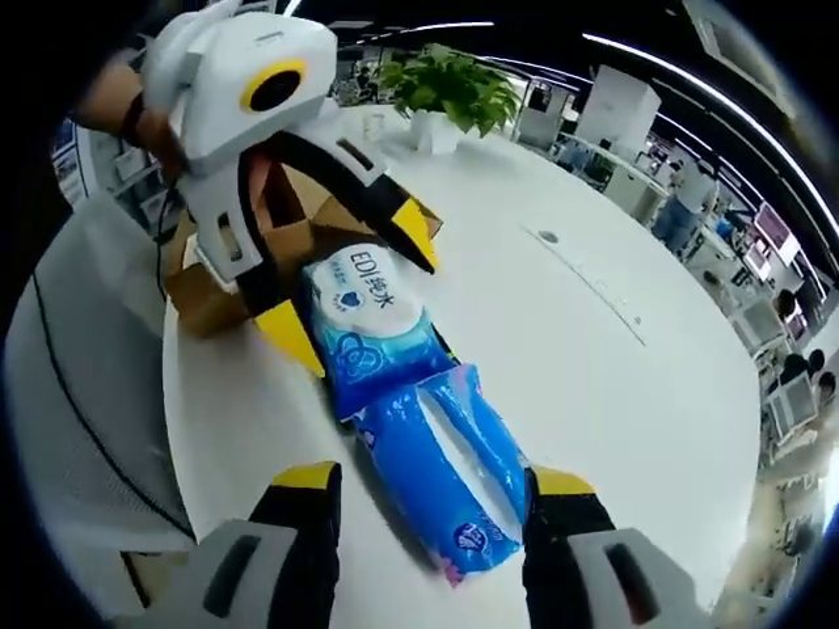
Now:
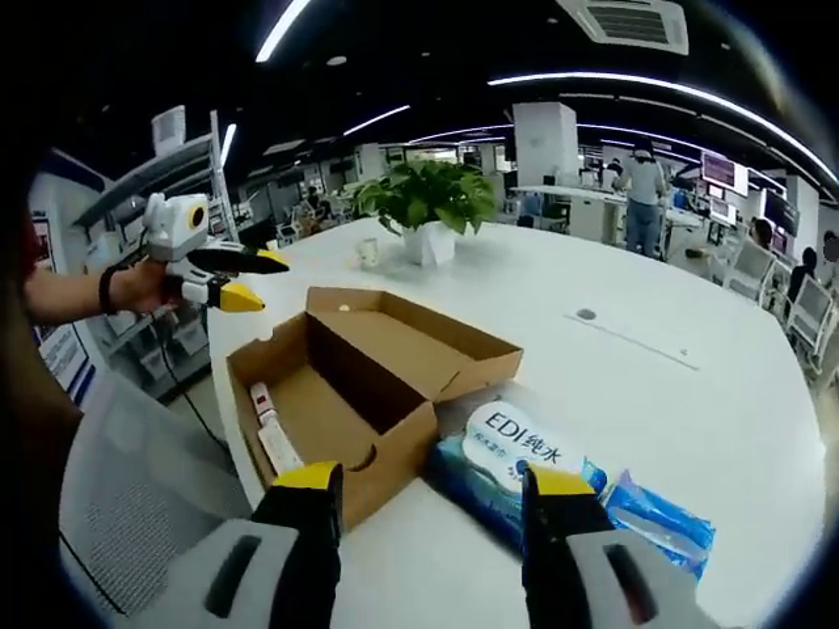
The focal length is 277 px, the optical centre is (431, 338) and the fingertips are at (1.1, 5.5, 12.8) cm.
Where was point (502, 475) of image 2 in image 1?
[328, 298]
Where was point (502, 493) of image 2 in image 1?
[320, 315]
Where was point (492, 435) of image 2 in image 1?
[346, 266]
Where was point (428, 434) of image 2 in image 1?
[299, 252]
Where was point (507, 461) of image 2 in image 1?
[340, 289]
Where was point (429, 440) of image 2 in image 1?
[299, 259]
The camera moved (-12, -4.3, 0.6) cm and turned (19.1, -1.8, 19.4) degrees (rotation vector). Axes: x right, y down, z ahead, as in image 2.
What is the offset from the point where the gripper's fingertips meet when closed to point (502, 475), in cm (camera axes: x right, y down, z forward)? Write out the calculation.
In image 1: (328, 298)
Lens distortion: too large to triangulate
Estimated depth ≈ 18.6 cm
Right of the camera ≈ 5.4 cm
Down from the camera ≈ 10.3 cm
Offset = (right, down, depth) − fingertips = (5.4, 10.3, 18.6) − (1.1, 5.5, 12.8) = (4.3, 4.8, 5.8) cm
Is that point where the fingertips would close? no
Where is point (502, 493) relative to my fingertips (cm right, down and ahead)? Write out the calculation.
In image 1: (320, 315)
Lens distortion: too large to triangulate
Estimated depth ≈ 18.0 cm
Right of the camera ≈ 5.3 cm
Down from the camera ≈ 11.6 cm
Offset = (right, down, depth) − fingertips = (5.3, 11.6, 18.0) − (1.1, 5.5, 12.8) = (4.2, 6.1, 5.2) cm
Is that point where the fingertips would close? no
